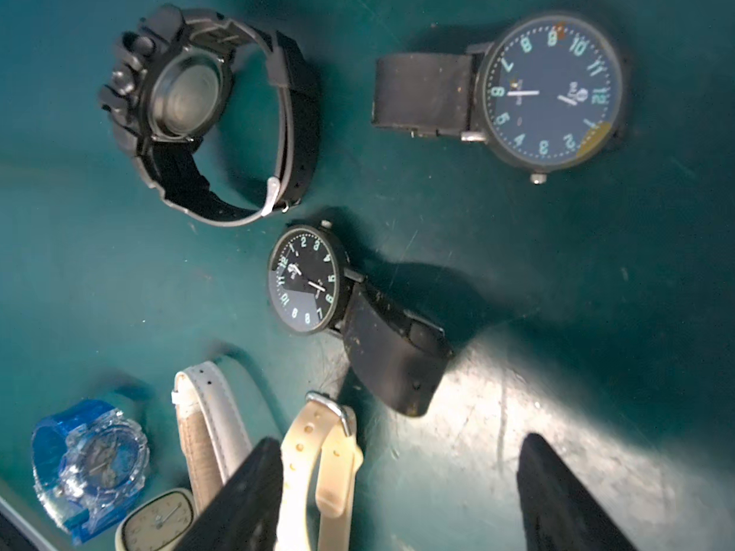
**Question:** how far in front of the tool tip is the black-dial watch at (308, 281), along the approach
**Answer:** 67 mm.

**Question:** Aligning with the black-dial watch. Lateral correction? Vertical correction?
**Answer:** Left: 32 mm and up: 8 mm.

